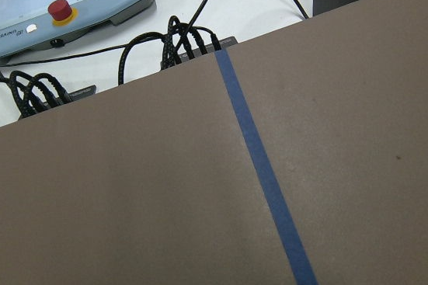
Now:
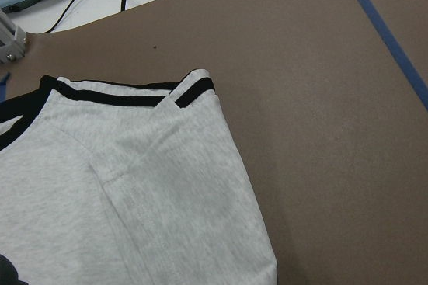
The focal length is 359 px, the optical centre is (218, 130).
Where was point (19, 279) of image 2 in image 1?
out of view
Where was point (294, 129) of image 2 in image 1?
out of view
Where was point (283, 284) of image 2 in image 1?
out of view
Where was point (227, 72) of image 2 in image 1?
out of view
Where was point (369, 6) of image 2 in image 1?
[269, 173]
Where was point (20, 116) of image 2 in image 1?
out of view
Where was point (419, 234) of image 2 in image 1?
out of view
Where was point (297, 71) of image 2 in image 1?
out of view
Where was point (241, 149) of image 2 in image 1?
out of view
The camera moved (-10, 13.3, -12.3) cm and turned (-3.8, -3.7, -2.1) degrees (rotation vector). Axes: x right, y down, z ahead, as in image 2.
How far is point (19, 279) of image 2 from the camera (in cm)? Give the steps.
Same point in image 1: out of view, so can't triangulate
Depth by eye ~ 28.4 cm
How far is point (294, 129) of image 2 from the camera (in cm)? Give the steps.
Same point in image 1: out of view, so can't triangulate
Depth by eye ~ 29.7 cm
